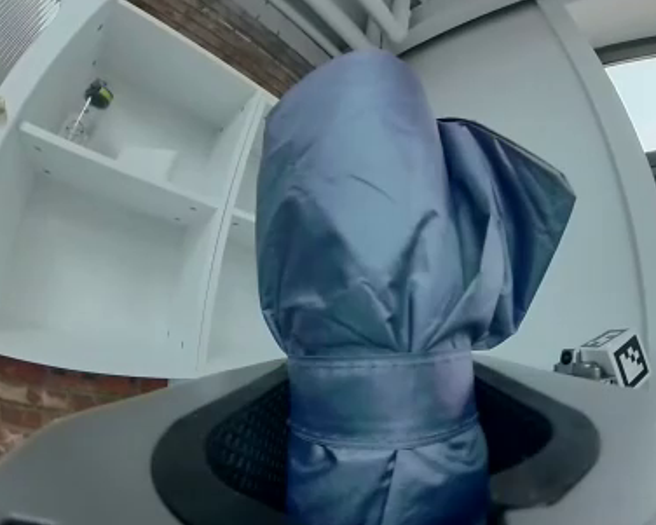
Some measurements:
Is pixel [295, 154] set back farther from the camera than pixel [337, 9]?
Answer: no
How far off is pixel [283, 327] from the umbrella at [379, 314]? Measure in mm. No need to be exact. Just the number.
Answer: 39
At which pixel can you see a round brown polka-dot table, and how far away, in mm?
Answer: not in view
